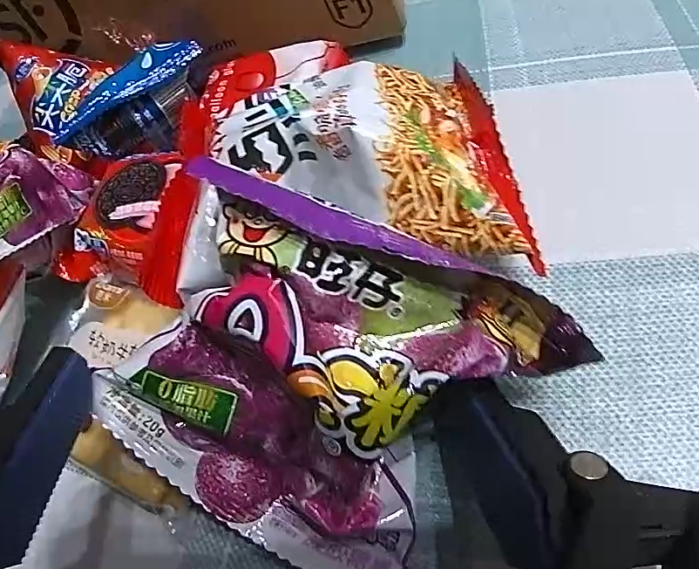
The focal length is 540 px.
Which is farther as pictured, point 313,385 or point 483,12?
point 483,12

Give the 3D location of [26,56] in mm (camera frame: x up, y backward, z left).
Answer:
(117, -222, 166)

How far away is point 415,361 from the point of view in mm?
111

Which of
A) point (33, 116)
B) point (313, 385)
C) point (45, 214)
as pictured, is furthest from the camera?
point (33, 116)

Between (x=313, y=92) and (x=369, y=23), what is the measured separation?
115 millimetres

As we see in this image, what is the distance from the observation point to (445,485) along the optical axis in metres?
0.133

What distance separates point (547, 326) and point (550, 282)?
37mm

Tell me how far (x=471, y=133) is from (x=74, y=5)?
0.213 metres

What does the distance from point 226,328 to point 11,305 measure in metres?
0.124

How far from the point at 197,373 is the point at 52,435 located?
43 mm

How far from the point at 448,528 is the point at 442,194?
0.083 meters

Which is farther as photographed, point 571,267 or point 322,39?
point 322,39

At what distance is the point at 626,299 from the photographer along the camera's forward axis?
0.460 ft

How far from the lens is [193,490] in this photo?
13.3cm

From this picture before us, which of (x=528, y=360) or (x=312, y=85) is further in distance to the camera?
(x=312, y=85)

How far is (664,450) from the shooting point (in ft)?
0.380

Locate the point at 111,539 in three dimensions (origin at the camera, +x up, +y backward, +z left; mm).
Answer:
(-89, -152, 75)

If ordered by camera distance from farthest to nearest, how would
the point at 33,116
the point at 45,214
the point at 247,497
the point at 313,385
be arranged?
the point at 33,116 > the point at 45,214 > the point at 247,497 > the point at 313,385

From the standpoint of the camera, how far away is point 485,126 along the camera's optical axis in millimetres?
138

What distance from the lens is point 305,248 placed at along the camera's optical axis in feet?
0.377

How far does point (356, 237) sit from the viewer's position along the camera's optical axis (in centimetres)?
11.3

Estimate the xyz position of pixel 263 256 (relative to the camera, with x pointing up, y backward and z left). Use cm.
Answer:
(0.6, -11.3, 1.8)

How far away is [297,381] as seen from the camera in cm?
10.9
